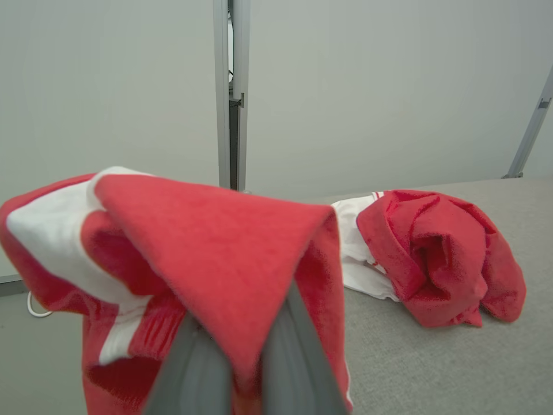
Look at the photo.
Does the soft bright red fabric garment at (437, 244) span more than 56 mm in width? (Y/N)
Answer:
Y.
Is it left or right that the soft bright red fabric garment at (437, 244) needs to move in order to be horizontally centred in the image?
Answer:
Left.
